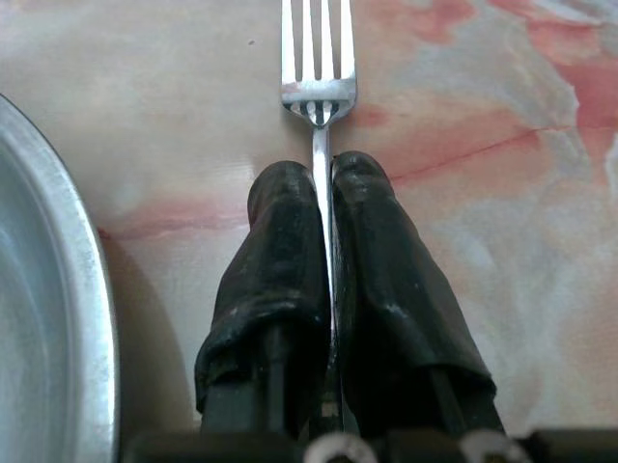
### Would the spot at (435, 209) be more than 26 centimeters from the camera in this shot? Write 1 for yes and 0 for no.
0

### Would the spot at (227, 184) be more than 8 centimeters from the camera in this shot? Write 1 for yes and 0 for no.
1

### Would the spot at (477, 176) be more than 8 centimeters from the camera in this shot? Write 1 for yes and 0 for no.
1

### Would the spot at (586, 281) be more than 19 centimeters from the camera in this shot? Write 1 for yes and 0 for no.
0

### Would the spot at (198, 77) be more than 20 centimeters from the camera in this shot? Write 1 for yes and 0 for no.
0

### Would the spot at (92, 18) be more than 30 centimeters from the camera in this shot? Write 1 for yes and 0 for no.
0

### Estimate depth: the spot at (371, 174). I need it in cm. Number only.
9.6

